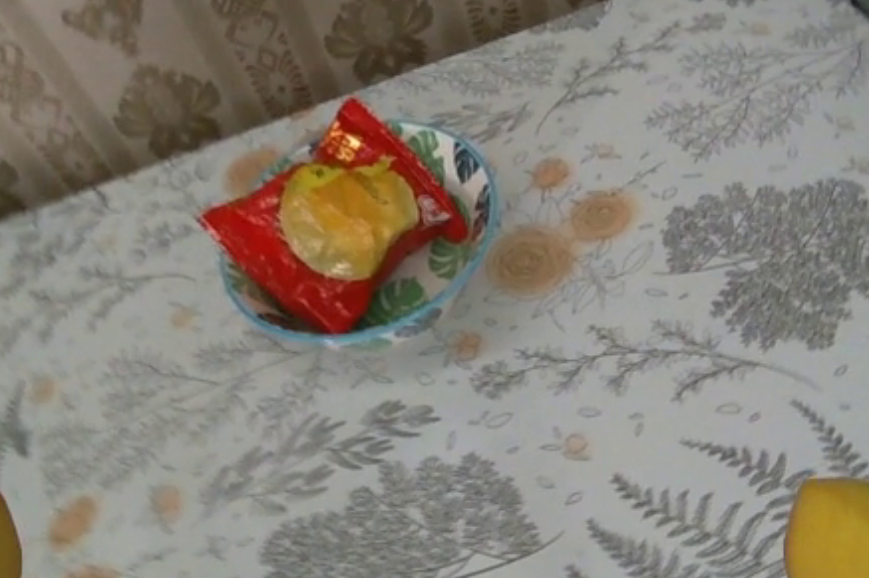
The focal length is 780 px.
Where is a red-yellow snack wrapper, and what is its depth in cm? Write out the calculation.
Pixel: (323, 231)
Edge pixels: (259, 285), (418, 160)
Size in the image = sqrt((418 - 259)^2 + (285 - 160)^2) = 202 px
Real size: about 9.1 cm
Distance from the camera = focal length * real size / size in the image = 780 * 9.1 / 202 = 35.1 cm
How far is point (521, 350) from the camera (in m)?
0.334
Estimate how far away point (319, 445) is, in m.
0.332
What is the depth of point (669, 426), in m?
0.295
